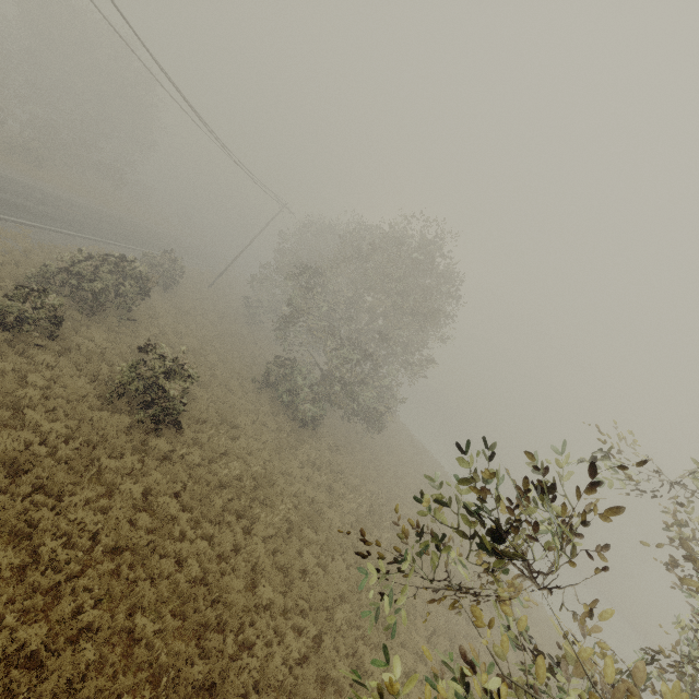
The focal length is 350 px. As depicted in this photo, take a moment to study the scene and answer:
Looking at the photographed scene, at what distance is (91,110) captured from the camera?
3441 centimetres

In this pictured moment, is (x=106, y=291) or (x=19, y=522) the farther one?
(x=106, y=291)

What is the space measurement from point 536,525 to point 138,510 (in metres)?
10.8

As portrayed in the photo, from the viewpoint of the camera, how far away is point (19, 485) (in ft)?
26.8

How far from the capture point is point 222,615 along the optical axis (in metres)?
8.78

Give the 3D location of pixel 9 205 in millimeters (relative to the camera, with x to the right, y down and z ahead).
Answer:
(-20092, -8482, 20641)

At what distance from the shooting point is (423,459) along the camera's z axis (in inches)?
1367

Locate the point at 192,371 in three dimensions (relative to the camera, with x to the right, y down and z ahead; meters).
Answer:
(-5.89, 0.84, 13.12)

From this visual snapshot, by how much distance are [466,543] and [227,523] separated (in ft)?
61.2

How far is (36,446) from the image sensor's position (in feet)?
29.9

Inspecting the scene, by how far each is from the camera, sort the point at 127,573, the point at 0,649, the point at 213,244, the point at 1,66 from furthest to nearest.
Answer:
the point at 213,244
the point at 1,66
the point at 127,573
the point at 0,649

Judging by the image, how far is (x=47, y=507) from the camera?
8266 mm

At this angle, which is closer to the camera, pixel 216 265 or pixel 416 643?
pixel 416 643

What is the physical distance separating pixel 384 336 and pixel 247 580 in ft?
46.3

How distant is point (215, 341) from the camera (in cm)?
2438

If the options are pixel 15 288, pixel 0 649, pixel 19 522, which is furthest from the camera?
pixel 15 288

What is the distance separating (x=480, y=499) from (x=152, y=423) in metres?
12.8

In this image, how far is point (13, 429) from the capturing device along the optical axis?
886 centimetres

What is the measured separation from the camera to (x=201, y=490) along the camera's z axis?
11531 millimetres
